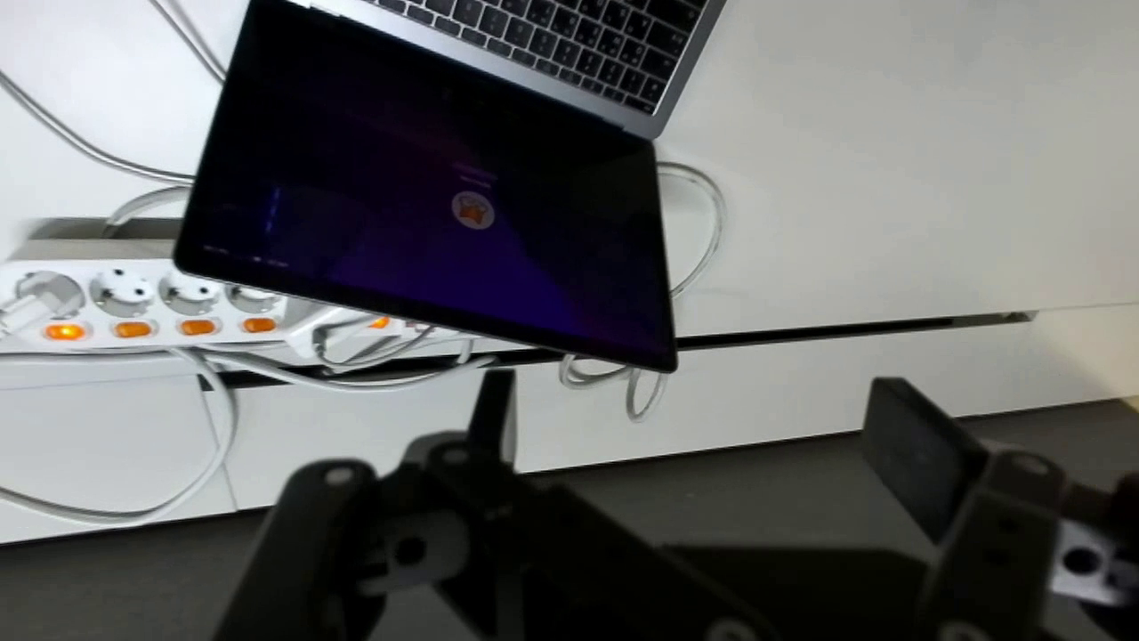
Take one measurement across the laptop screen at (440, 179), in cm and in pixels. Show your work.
True size ≈ 30.2 cm
Opposite edges: (210, 131), (663, 227)
Apparent size = √((663 − 210)² + (227 − 131)²) = 463 px
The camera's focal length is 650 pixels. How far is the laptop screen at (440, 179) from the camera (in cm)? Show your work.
Depth = focal length × true size ÷ apparent size = 650 × 30.2 ÷ 463 = 42.4 cm
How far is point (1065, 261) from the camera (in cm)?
77.1
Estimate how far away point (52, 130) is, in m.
0.43
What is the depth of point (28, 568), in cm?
60.5
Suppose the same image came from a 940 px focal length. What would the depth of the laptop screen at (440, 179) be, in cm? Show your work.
Depth = focal length × true size ÷ apparent size = 940 × 30.2 ÷ 463 = 61.3 cm
